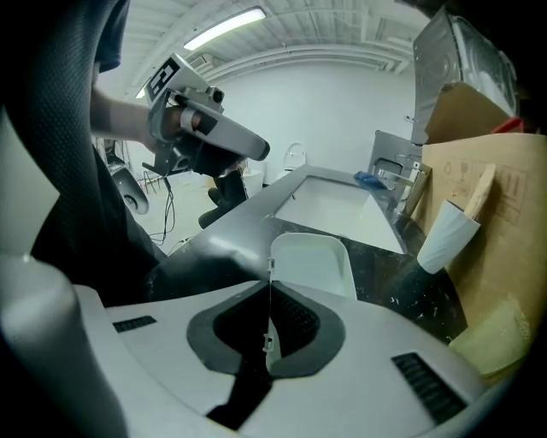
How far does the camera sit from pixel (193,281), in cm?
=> 13.9 centimeters
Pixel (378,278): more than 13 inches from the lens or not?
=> nope
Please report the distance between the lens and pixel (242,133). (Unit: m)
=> 0.120 meters
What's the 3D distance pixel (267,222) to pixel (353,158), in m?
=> 2.346 meters
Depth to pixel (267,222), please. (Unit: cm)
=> 25.6 centimeters
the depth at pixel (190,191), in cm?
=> 262.3 centimeters
